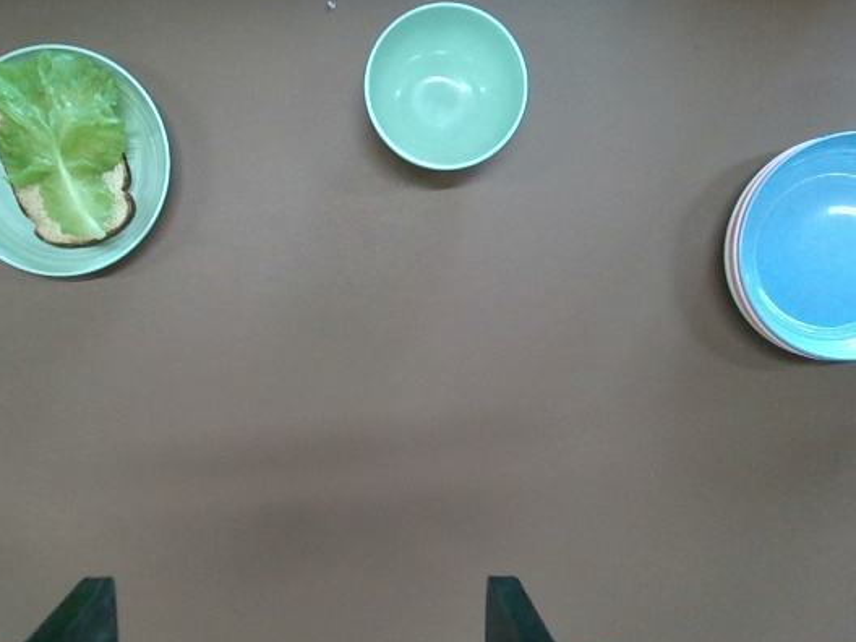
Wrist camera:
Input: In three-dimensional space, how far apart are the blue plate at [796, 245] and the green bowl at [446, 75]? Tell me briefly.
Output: roughly 35.2 cm
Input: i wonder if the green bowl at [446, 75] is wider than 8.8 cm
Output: Yep
